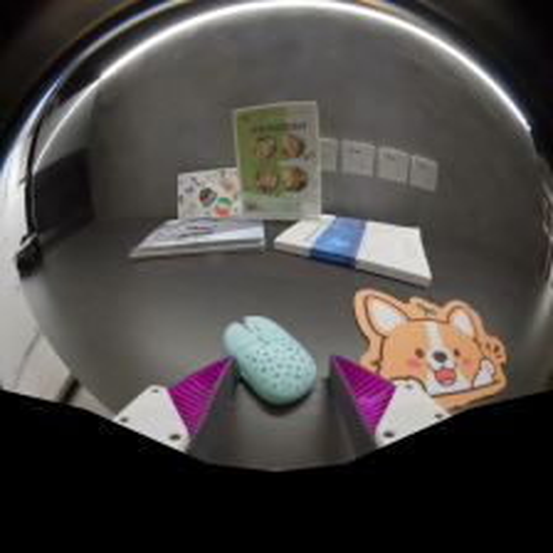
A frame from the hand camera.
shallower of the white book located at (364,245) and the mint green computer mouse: mint green computer mouse
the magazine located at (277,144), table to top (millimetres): 310
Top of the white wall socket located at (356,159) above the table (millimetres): 234
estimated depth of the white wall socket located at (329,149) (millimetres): 495
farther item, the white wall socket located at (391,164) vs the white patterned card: white patterned card
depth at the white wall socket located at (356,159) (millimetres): 493
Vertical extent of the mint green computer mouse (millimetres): 40
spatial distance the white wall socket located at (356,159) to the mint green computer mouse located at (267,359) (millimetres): 551
